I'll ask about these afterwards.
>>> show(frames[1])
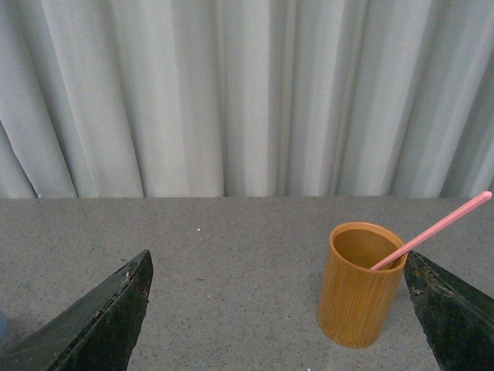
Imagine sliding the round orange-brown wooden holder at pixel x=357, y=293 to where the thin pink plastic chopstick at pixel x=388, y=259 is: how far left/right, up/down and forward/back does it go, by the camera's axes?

33 millimeters to the right; 37 millimeters up; 1 millimeter forward

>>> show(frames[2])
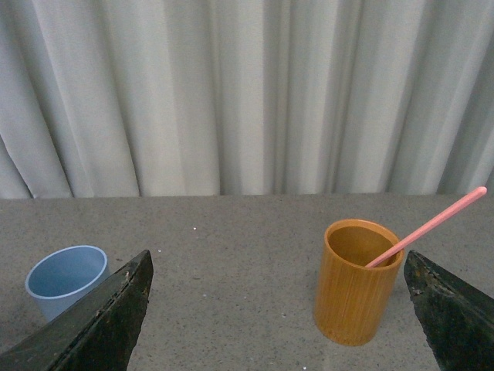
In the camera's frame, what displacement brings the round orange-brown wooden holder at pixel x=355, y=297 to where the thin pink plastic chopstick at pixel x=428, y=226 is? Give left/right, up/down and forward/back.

63 millimeters to the right; 79 millimeters up; 25 millimeters back

